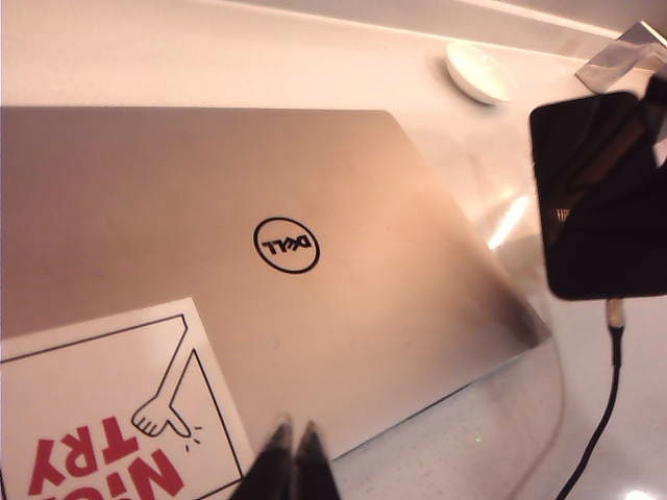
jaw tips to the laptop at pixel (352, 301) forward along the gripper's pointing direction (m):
0.16
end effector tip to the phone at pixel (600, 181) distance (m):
0.31
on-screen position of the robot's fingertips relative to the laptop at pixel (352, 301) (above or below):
below
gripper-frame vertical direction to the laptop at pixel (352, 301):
down
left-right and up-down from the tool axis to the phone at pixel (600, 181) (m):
0.18 right and 0.04 down
